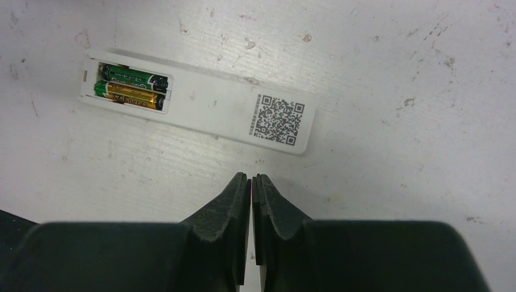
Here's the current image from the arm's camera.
Would a rightward swipe starting at the QR code label @ (278, 112), as seen by the camera, head toward the green battery @ (149, 81)? No
If I tell you to grab whichever is farther left in the image, which do you take, the green battery @ (149, 81) or the QR code label @ (278, 112)? The green battery
